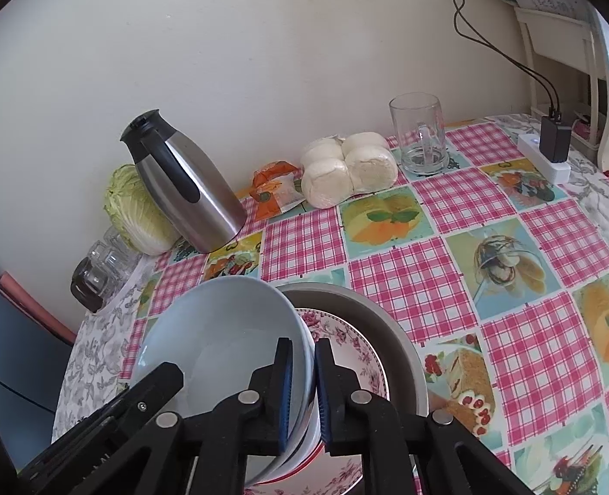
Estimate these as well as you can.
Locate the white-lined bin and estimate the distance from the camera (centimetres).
Not in view
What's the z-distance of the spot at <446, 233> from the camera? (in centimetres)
29.2
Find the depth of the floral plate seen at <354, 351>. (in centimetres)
19.9
